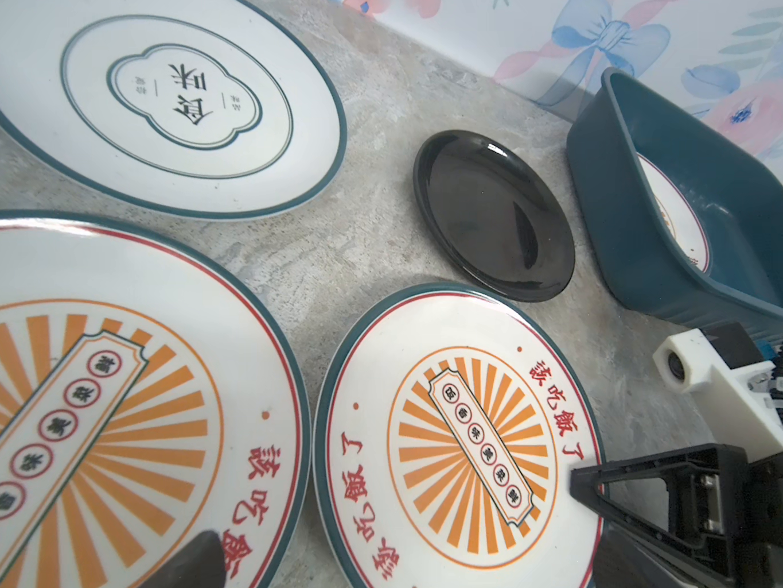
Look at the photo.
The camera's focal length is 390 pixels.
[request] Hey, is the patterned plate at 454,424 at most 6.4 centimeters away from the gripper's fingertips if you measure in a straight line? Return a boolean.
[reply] False
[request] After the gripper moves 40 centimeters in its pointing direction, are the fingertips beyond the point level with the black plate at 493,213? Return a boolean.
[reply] True
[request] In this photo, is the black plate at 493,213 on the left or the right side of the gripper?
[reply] right
